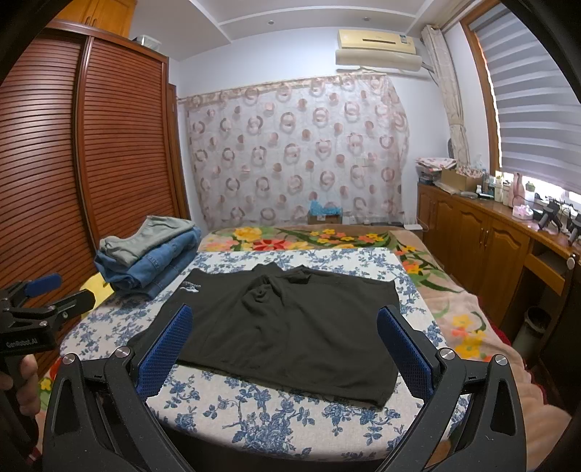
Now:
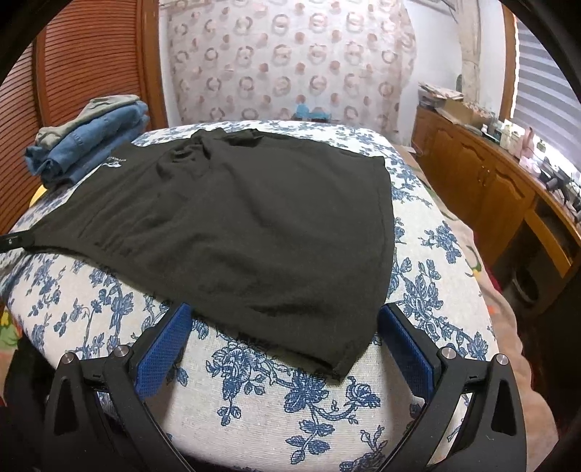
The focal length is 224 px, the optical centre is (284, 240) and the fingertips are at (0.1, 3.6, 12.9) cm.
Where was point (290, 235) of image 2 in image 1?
[347, 350]
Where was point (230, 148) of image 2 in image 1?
[290, 286]
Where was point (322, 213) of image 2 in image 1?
[361, 334]
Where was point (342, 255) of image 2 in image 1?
[375, 357]
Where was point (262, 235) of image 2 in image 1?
[333, 352]
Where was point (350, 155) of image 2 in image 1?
[371, 283]
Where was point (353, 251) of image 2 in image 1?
[380, 354]
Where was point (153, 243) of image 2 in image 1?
[272, 361]
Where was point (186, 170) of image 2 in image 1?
[269, 309]
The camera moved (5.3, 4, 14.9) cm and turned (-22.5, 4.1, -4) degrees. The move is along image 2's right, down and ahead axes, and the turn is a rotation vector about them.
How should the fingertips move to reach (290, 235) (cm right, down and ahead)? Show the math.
Same point in image 1: (347, 350)
Lens distortion: too large to triangulate
Depth by eye: about 15.4 cm
Right of the camera = (x - centre x) * depth / focal length = (290 - 284) * 15.4 / 224 = 0.4 cm
Down from the camera = (y - centre y) * depth / focal length = (235 - 240) * 15.4 / 224 = -0.3 cm
Offset = (right, down, depth) - fingertips = (0.4, -0.3, 15.4) - (0.1, 3.6, 12.9) = (0.3, -3.9, 2.5) cm
Between the fingers? no
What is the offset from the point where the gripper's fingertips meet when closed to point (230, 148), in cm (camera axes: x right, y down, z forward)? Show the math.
Same point in image 1: (290, 286)
Lens distortion: too large to triangulate
Depth by eye: about 26.5 cm
Right of the camera: about -7.0 cm
Down from the camera: about -11.9 cm
Offset = (right, down, depth) - fingertips = (-7.0, -11.9, 26.5) - (0.1, 3.6, 12.9) = (-7.1, -15.5, 13.6) cm
Between the fingers? no
